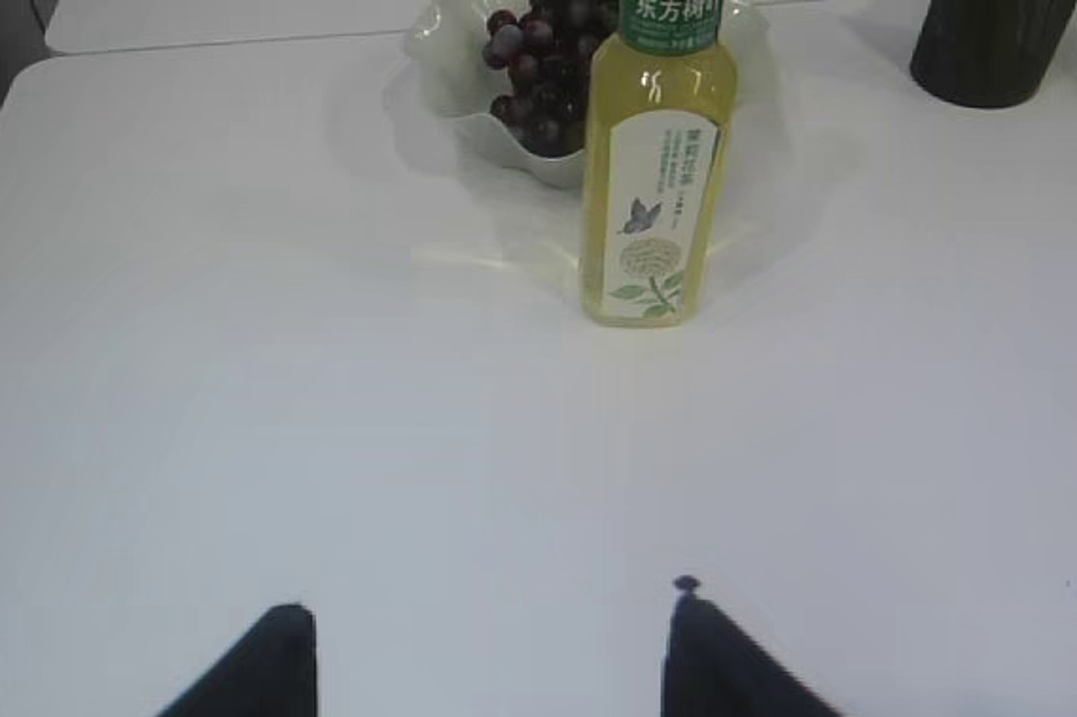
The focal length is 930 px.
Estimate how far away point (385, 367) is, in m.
0.476
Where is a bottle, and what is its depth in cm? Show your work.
Position in the image: (659, 159)
Edges: (585, 156), (724, 169)
Apparent size = √((724 - 585)² + (169 - 156)²) = 140 px
Physical size ≈ 6.2 cm
Depth = focal length × physical size / apparent size = 930 × 6.2 / 140 = 41.2 cm
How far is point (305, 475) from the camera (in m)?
0.436
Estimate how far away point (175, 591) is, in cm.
40.1
